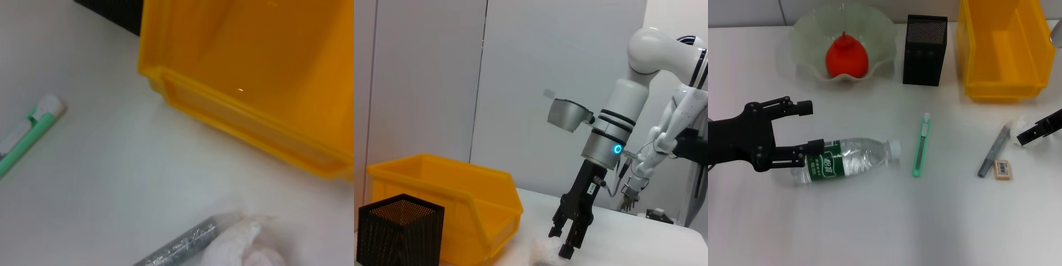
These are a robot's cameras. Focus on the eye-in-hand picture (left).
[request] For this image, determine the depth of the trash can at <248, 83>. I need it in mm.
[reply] I'd say 246 mm.
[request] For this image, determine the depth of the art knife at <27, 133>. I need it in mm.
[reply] I'd say 234 mm.
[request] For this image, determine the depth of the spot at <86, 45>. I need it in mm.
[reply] I'd say 264 mm.
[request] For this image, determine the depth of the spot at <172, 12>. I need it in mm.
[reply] I'd say 176 mm.
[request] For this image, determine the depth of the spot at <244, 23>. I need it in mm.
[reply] I'd say 262 mm.
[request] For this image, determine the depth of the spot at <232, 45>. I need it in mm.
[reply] I'd say 257 mm.
